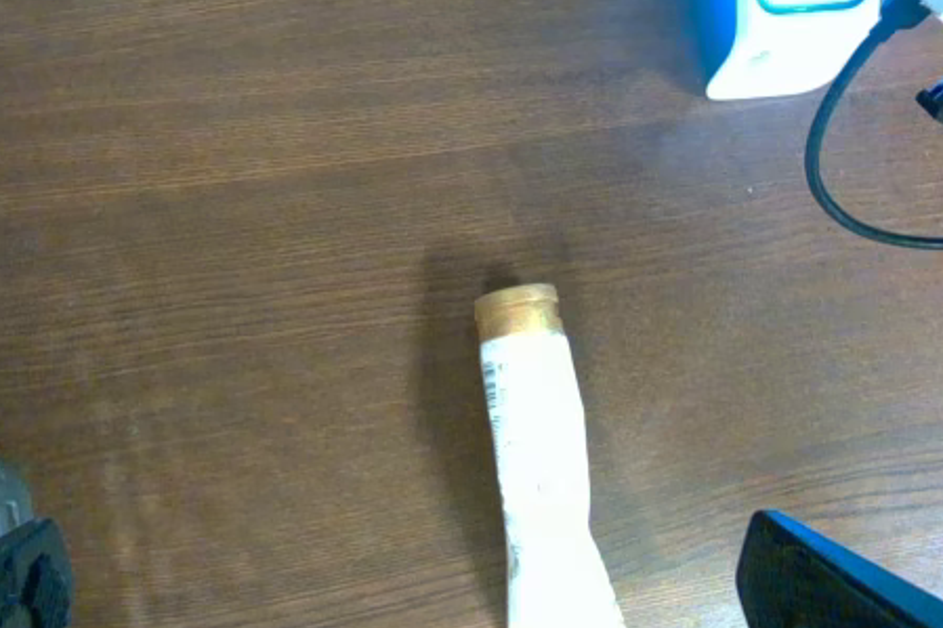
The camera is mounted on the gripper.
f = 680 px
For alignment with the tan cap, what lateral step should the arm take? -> Right by 2.3 in.
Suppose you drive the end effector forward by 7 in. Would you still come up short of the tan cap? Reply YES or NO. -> YES.
